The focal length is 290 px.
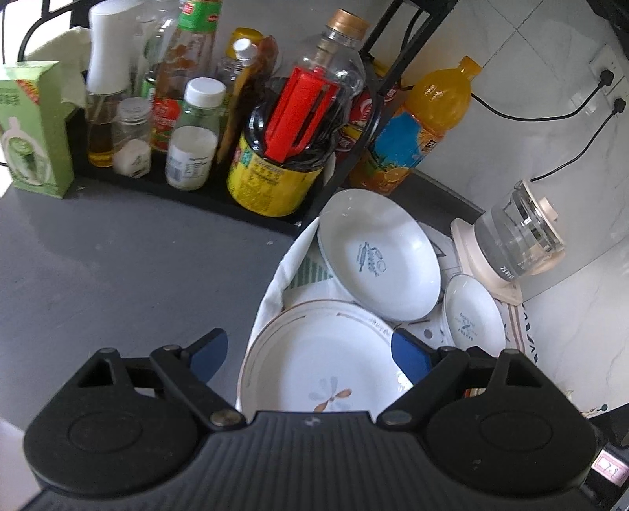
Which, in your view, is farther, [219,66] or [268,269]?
[268,269]

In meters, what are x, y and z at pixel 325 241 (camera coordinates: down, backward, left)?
(-0.028, -0.379, -0.018)

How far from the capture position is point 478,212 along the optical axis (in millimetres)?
607

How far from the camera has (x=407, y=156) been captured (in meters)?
0.41

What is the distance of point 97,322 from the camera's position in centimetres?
23.0

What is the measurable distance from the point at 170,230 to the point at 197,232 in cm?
3.3

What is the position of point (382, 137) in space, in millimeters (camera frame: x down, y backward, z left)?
(-193, -413, -109)

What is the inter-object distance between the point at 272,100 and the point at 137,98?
0.16m

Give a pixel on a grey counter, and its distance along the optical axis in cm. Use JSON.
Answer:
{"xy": [117, 267], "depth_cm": 26.5}

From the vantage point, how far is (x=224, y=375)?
0.27m

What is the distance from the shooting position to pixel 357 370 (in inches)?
12.53

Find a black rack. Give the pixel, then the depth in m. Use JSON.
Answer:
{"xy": [216, 207], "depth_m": 0.339}

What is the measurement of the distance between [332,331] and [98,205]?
0.32 metres

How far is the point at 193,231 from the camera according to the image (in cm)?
32.7

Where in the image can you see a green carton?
(33, 125)

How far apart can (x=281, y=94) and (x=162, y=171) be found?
0.620ft

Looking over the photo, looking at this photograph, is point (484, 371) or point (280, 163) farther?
point (280, 163)

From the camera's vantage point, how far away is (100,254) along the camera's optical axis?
261 mm

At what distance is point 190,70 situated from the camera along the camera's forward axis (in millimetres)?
242

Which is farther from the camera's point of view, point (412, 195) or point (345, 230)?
point (412, 195)
